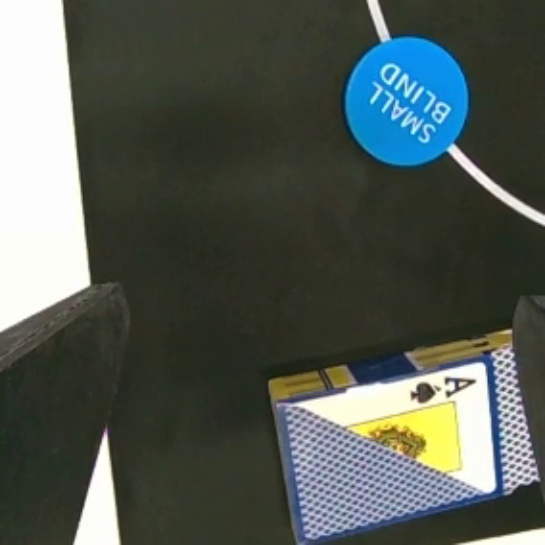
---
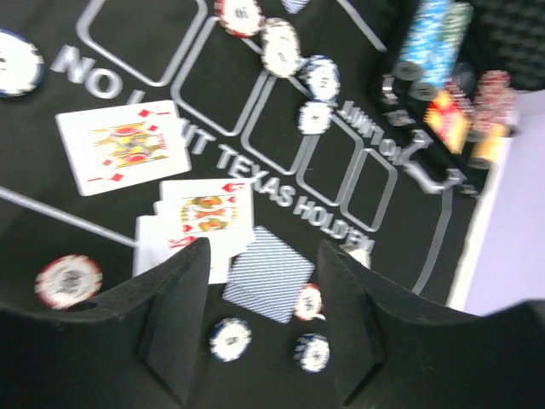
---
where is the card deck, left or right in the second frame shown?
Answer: Left.
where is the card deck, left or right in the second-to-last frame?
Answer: Right.
